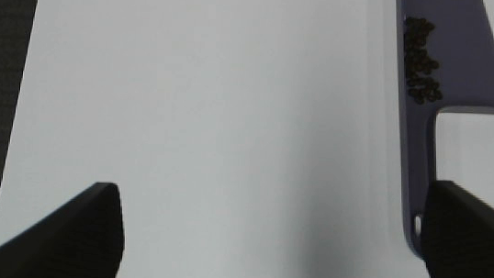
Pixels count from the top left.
lateral gap from the gripper to the dustpan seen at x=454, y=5 - 20 cm right
the beans lateral displacement from the gripper axis - 16 cm right
the dustpan camera distance - 49 cm
